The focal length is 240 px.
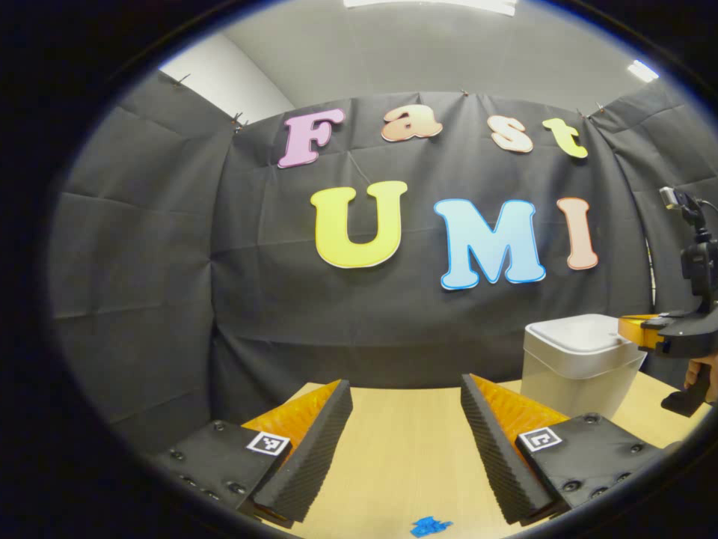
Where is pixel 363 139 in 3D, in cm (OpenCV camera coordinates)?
(-0.5, -48.5, 68.3)

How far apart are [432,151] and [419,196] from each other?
18.6 cm

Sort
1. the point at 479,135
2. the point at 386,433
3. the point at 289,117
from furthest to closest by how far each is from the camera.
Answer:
1. the point at 289,117
2. the point at 479,135
3. the point at 386,433

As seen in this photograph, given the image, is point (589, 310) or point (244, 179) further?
point (244, 179)

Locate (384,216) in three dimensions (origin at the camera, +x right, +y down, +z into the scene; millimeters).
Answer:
(67, -169, 653)

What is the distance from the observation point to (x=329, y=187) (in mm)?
707

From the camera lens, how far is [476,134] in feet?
1.923

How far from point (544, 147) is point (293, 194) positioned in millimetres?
855

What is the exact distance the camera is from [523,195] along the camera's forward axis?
1.810 feet

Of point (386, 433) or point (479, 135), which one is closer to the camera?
point (386, 433)

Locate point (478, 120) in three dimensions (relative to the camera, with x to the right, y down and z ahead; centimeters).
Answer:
(36.9, -58.4, 58.1)

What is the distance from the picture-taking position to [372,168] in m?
0.677

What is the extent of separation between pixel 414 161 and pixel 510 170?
0.989ft

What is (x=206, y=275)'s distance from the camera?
816 millimetres

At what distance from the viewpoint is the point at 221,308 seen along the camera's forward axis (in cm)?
78.6

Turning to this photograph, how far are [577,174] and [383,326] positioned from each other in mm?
864

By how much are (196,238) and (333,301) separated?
0.614m

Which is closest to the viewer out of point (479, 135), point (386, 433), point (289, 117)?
point (386, 433)

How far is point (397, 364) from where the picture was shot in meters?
0.646

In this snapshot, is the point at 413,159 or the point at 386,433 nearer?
the point at 386,433

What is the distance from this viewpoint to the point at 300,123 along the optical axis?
29.43 inches

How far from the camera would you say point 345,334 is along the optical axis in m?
0.678

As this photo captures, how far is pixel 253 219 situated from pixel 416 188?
553mm
